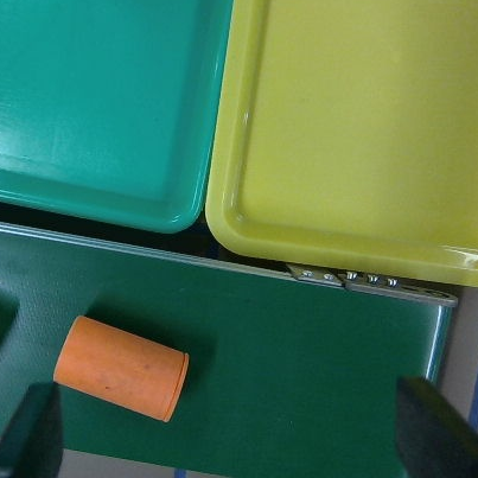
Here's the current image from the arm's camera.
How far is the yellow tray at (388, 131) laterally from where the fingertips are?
Right 14.8 centimetres

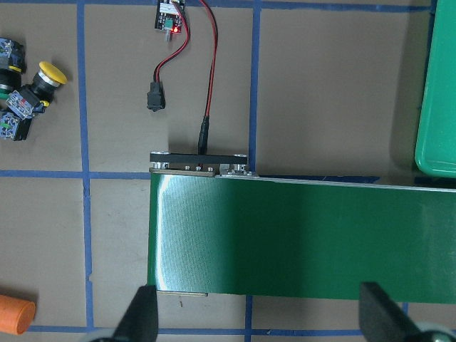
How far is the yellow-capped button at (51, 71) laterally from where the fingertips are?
Left 24.6 centimetres

